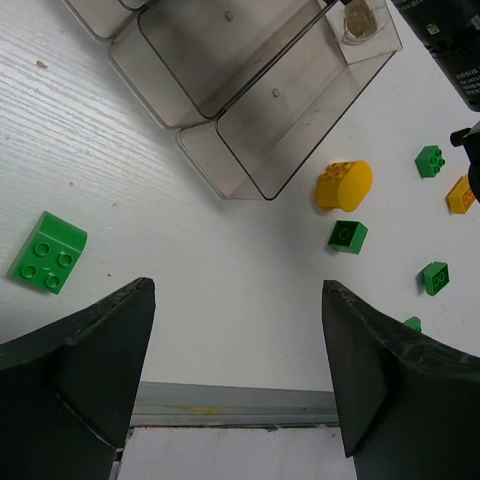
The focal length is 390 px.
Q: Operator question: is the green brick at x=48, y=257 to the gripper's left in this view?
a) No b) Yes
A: b
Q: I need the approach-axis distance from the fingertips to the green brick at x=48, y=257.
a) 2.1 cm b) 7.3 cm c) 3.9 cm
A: b
